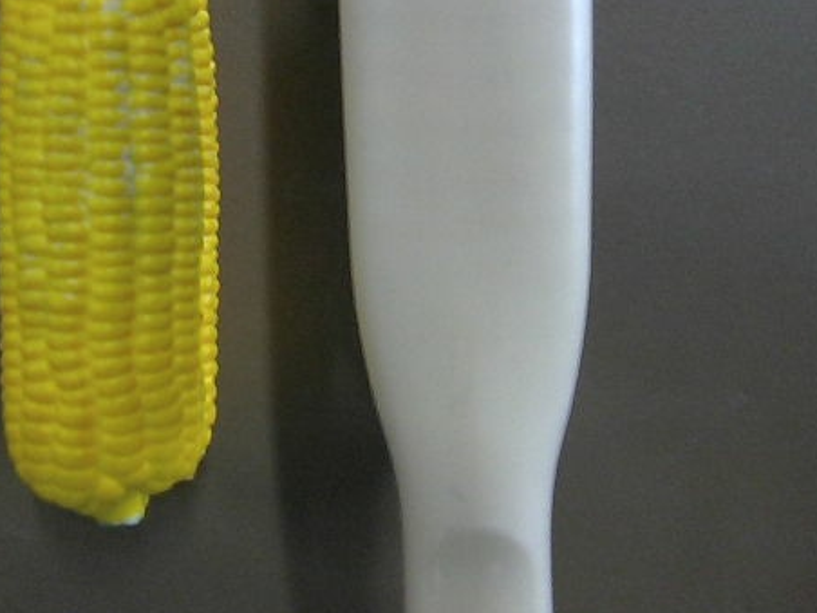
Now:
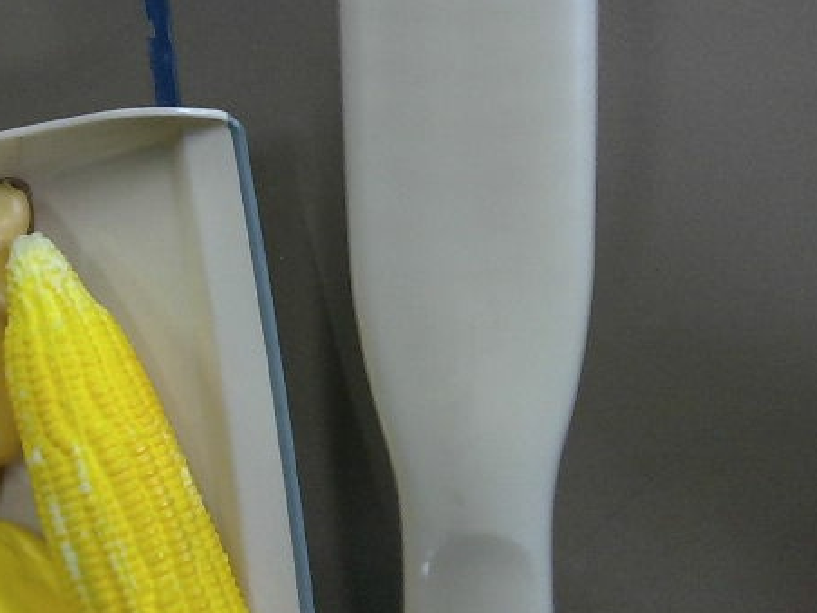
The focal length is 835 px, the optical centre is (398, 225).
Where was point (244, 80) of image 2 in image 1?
out of view
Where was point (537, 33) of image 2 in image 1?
moved
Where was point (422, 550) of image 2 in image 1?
moved
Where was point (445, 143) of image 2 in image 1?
moved
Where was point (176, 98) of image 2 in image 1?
out of view
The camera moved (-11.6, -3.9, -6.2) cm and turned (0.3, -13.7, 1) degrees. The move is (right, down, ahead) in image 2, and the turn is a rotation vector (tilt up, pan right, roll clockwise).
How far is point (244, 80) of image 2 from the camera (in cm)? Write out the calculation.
Match in image 1: out of view, so can't triangulate
Estimated depth ≈ 30.4 cm
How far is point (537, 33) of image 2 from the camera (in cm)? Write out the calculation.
Match in image 1: it moved, so can't triangulate
Estimated depth ≈ 11.3 cm
